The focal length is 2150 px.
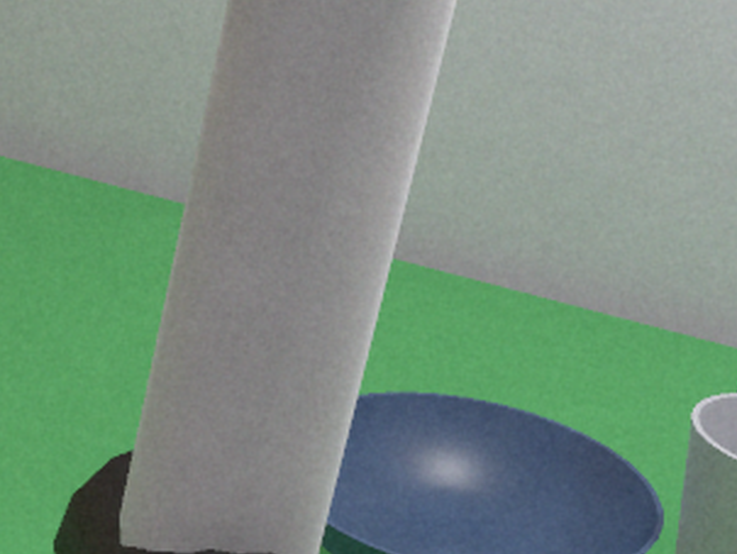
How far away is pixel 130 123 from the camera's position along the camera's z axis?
1444mm

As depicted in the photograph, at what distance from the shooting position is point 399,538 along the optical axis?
103.3 cm

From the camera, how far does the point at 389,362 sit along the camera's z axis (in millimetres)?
1239

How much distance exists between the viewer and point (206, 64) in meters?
1.42

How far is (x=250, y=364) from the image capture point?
67.9 cm

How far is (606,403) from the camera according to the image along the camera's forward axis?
4.052ft

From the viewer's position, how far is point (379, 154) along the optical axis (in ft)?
2.17
